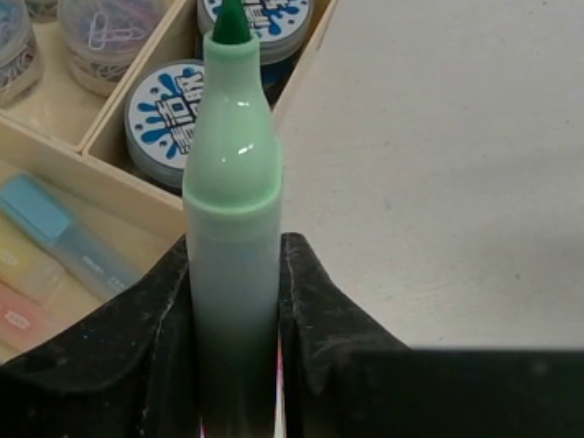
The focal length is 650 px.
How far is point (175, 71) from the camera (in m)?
0.33
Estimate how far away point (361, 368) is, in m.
0.04
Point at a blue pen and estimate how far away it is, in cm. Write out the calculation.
Position in the image: (30, 208)
Edges: (51, 253), (79, 222)
Apparent size = √((79 − 51)² + (253 − 222)²) = 42 px
Actual size ≈ 2.1 cm
Depth = focal length × actual size / apparent size = 650 × 2.1 / 42 = 32.5 cm
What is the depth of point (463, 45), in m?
0.45
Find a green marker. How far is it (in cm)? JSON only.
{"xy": [232, 180], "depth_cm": 8.8}
